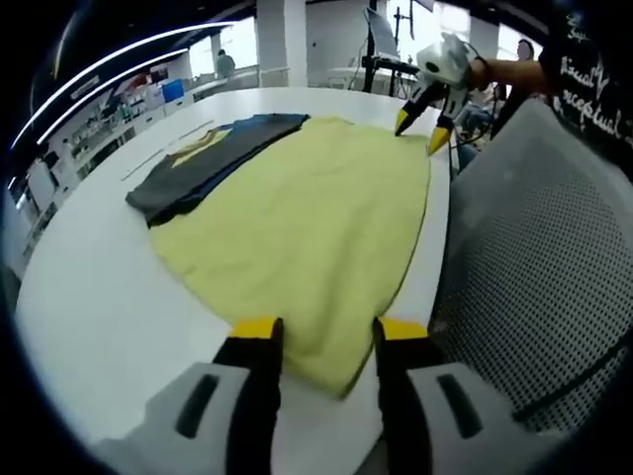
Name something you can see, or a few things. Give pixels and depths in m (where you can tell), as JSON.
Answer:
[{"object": "folded dark garment", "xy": [203, 163], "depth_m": 0.264}, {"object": "yellow garment", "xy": [297, 218], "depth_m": 0.188}, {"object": "counter", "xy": [89, 287]}, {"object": "grey mesh chair", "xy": [534, 267]}]

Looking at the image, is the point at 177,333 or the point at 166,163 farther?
the point at 166,163

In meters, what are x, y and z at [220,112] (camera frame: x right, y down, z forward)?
(-0.336, -0.388, 0.518)

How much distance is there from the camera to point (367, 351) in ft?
0.373

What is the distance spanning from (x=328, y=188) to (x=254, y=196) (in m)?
0.079

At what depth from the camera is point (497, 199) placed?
0.443 feet

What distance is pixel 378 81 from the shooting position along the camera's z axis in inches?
62.69

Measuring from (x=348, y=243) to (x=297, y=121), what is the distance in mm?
302

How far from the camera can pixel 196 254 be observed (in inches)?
6.31

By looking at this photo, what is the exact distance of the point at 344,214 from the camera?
7.52 inches

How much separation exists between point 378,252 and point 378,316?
52 millimetres

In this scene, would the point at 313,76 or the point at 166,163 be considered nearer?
the point at 166,163

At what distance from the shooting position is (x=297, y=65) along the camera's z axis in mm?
3203

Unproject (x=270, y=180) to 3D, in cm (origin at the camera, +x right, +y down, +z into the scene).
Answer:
(-6.4, -6.2, 22.9)

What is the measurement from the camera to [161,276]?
143mm

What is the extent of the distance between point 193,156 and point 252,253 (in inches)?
10.19

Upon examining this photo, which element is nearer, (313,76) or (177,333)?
(177,333)

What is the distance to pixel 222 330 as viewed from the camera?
0.119 metres
